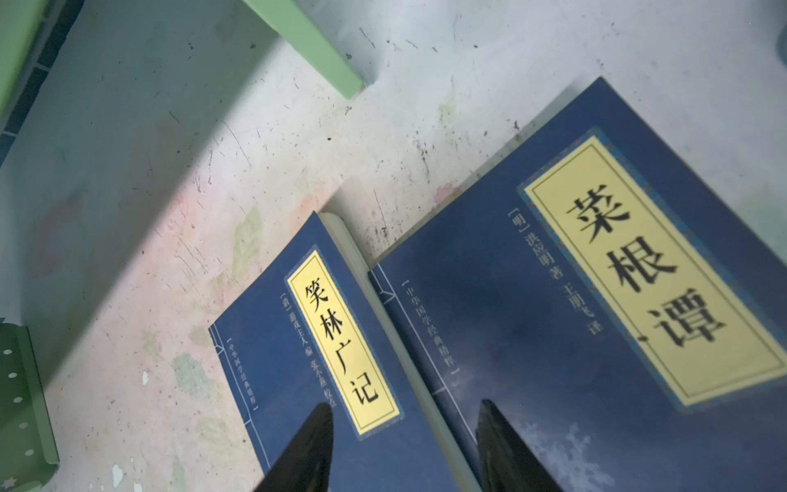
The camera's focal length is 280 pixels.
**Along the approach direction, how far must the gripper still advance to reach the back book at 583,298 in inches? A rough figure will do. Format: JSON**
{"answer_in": 1}

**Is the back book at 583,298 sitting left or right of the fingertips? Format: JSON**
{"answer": "right"}

